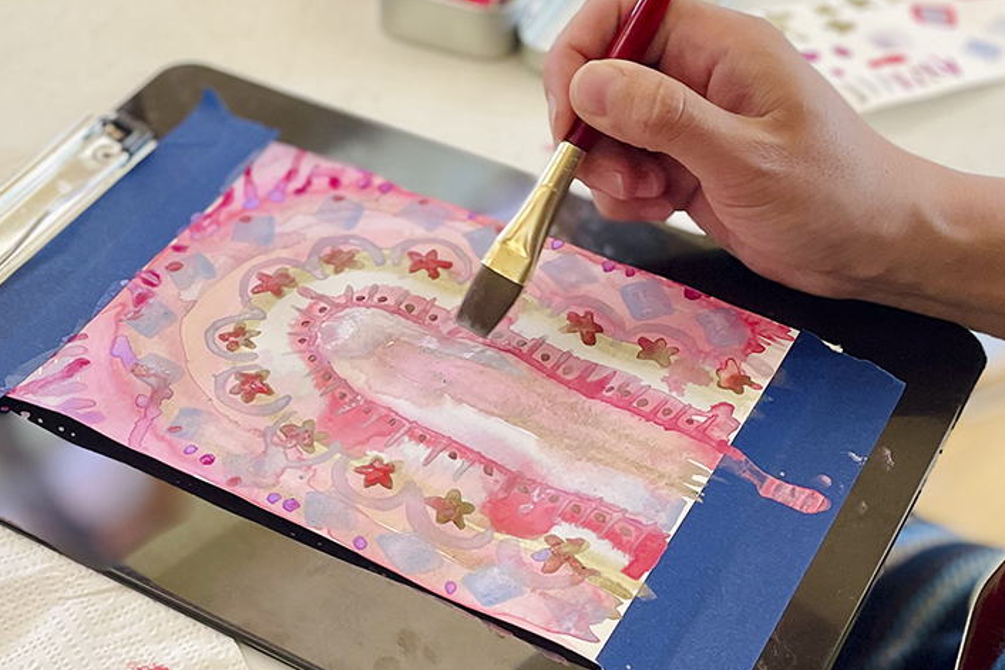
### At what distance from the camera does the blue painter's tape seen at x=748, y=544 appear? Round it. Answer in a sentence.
The blue painter's tape seen at x=748, y=544 sits about 52 centimeters away.

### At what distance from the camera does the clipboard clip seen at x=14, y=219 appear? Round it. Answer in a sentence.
The clipboard clip seen at x=14, y=219 sits about 61 centimeters away.

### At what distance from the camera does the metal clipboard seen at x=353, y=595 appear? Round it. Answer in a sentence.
The metal clipboard seen at x=353, y=595 sits about 52 centimeters away.

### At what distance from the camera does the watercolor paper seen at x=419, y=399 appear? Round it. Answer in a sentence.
The watercolor paper seen at x=419, y=399 sits about 56 centimeters away.

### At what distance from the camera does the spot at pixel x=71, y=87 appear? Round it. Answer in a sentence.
The spot at pixel x=71, y=87 sits about 69 centimeters away.

